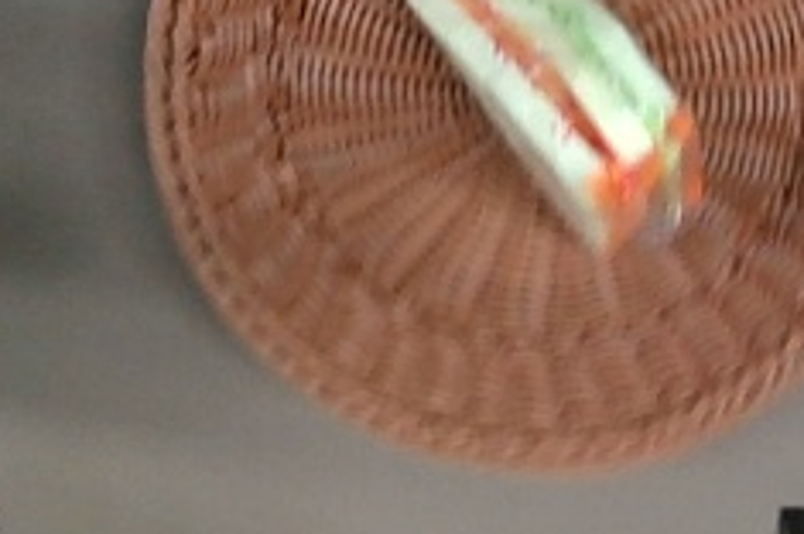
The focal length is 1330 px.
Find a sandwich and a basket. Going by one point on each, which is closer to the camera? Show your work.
Sandwich: pixel (538, 77), depth ~ 44.1 cm
Basket: pixel (289, 234), depth ~ 52.8 cm
Depths: 44.1 < 52.8
Closer to the camera: sandwich
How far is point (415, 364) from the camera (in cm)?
53.1
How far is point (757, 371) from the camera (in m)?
0.518
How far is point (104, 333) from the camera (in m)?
0.564
